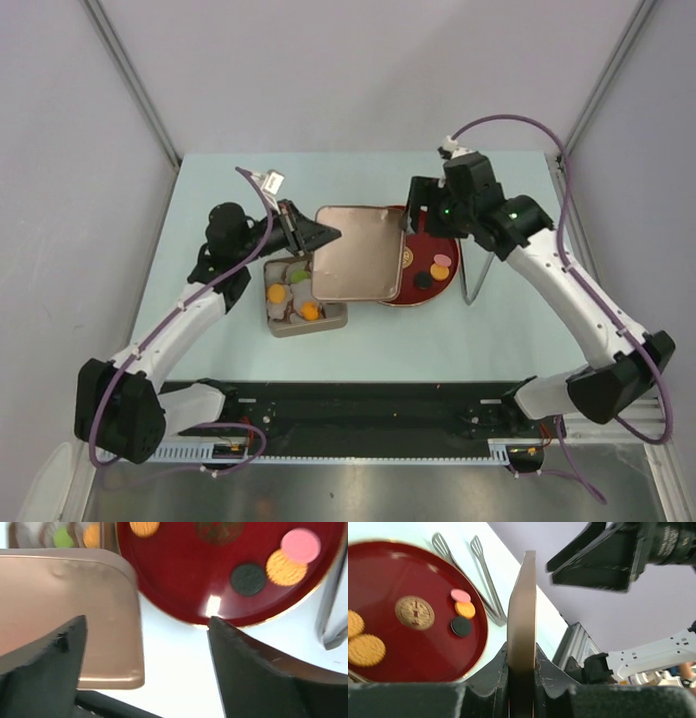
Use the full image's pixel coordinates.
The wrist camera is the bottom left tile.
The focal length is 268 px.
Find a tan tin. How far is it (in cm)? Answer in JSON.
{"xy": [85, 601], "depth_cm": 18.0}
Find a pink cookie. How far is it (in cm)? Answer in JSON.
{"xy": [301, 544], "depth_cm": 32.8}
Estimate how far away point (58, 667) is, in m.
0.105
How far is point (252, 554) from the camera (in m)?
0.362
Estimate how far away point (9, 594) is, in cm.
17.5
